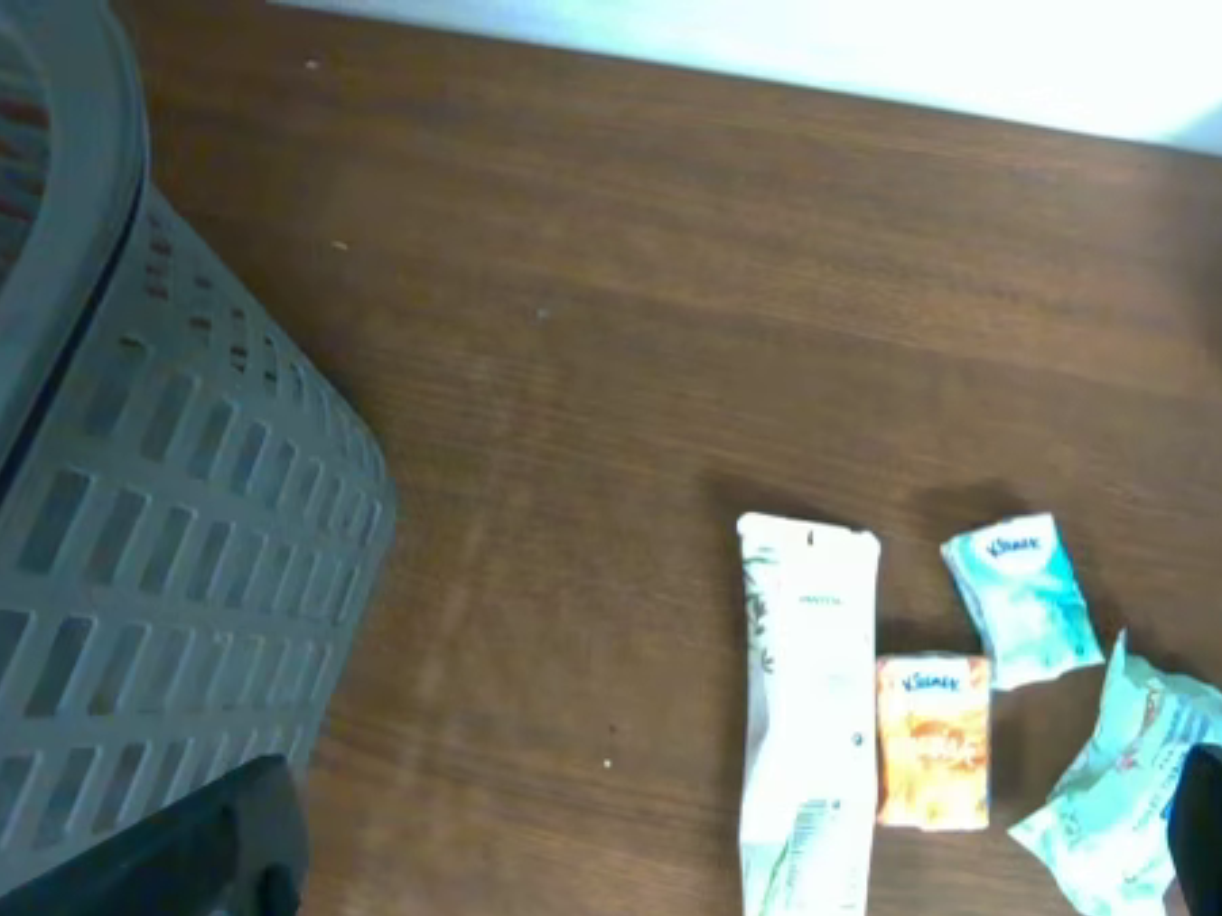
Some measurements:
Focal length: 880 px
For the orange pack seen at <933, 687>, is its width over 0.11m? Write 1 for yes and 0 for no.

0

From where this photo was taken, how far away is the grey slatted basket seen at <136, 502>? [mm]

245mm.

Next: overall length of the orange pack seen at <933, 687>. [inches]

3.1in.

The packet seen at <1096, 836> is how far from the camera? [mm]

369mm.

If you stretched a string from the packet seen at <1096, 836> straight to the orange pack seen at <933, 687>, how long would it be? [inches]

3.5in.

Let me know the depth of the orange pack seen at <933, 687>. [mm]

403mm.

